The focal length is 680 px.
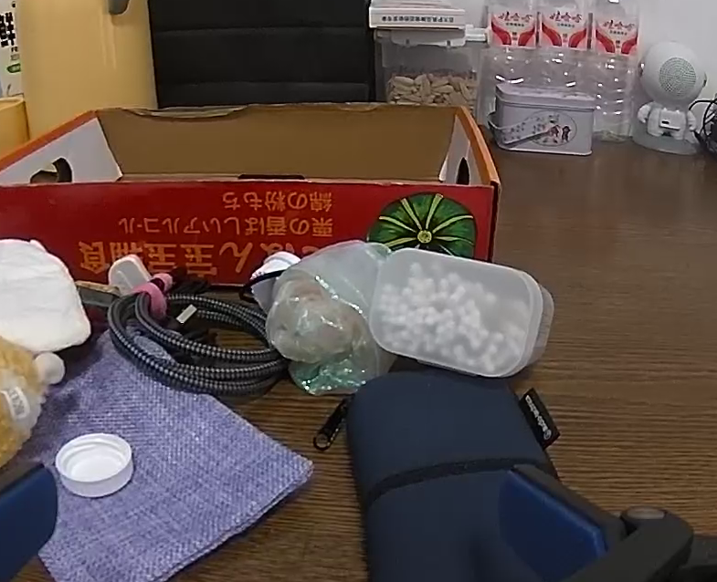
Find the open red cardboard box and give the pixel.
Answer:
[224, 220]

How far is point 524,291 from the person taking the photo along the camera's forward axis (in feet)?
0.849

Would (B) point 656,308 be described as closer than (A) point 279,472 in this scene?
No

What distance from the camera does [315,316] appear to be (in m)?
0.284

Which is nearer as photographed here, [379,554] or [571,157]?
[379,554]

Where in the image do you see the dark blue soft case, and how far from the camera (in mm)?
(448, 472), 215 mm

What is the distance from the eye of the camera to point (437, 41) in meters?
0.663

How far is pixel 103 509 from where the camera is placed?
0.227m

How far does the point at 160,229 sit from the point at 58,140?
0.660 ft

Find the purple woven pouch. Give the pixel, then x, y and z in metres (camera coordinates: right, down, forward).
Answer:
(179, 472), at (-0.068, 0.070, 0.250)

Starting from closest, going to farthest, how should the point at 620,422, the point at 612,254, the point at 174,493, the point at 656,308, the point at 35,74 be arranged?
the point at 174,493 < the point at 620,422 < the point at 656,308 < the point at 612,254 < the point at 35,74

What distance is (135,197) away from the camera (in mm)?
363

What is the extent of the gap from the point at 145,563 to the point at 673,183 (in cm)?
60.7

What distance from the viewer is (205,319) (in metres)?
0.363

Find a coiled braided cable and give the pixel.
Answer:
(183,345)

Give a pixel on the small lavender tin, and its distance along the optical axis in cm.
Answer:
(543, 119), 69.4 cm

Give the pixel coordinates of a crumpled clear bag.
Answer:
[325,321]

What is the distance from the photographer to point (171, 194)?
1.184ft

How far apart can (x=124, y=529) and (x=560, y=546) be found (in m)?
0.167

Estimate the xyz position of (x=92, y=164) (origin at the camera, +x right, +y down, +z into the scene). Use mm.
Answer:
(-228, -111, 551)

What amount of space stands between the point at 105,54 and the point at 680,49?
647mm

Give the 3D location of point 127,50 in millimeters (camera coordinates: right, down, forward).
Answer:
(-223, -241, 615)

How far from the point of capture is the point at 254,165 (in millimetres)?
587
